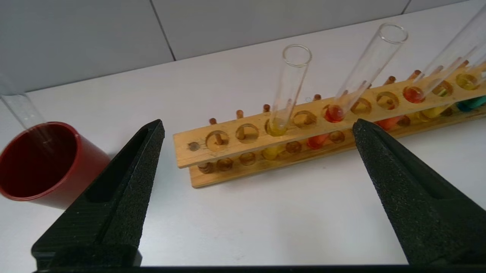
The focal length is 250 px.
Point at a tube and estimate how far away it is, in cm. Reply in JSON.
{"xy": [390, 36], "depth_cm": 15.6}
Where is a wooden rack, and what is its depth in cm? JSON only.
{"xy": [211, 144], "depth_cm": 24.5}
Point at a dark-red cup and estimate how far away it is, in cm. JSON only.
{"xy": [46, 178], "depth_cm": 28.5}
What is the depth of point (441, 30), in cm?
41.0
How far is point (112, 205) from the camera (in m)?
0.07
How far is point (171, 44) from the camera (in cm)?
38.0
